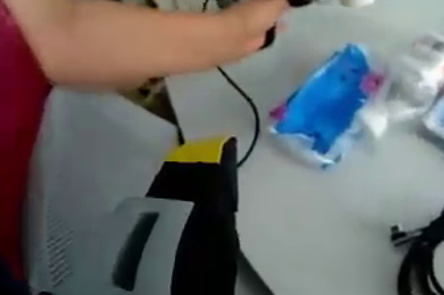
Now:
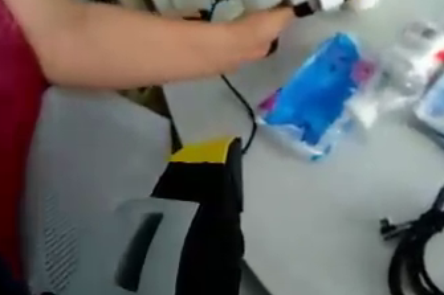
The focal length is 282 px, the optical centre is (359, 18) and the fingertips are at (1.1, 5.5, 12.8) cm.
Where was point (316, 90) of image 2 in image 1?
[326, 100]
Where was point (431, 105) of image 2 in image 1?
[440, 115]
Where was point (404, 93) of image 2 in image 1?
[414, 104]
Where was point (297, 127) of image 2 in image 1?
[308, 136]
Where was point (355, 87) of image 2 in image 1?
[365, 98]
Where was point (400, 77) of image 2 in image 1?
[410, 88]
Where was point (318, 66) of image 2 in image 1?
[329, 77]
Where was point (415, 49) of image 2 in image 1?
[425, 61]
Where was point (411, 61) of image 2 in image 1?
[421, 72]
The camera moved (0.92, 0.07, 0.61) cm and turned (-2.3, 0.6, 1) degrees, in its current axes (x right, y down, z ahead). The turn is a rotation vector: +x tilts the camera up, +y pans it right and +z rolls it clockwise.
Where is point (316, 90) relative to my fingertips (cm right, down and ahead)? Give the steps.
Same point in image 1: (326, 100)
Lens distortion: small
Without the rotation = (326, 100) rotated by (2.3, -0.6, -1) degrees = (325, 89)
Parallax in x = 325 - 316 = 9 px, too small to triangulate
Estimated depth: about 29.1 cm
Right of the camera: about -4.6 cm
Down from the camera: about 7.7 cm
From the fingertips = (right, down, depth) - fingertips = (-4.6, 7.7, 29.1) - (1.1, 5.5, 12.8) = (-5.7, 2.2, 16.3) cm
Between the fingers? no
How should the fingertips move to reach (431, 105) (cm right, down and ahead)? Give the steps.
Same point in image 1: (440, 115)
Lens distortion: too large to triangulate
Estimated depth: about 24.2 cm
Right of the camera: about 6.5 cm
Down from the camera: about 7.9 cm
From the fingertips = (right, down, depth) - fingertips = (6.5, 7.9, 24.2) - (1.1, 5.5, 12.8) = (5.4, 2.4, 11.4) cm
Between the fingers? no
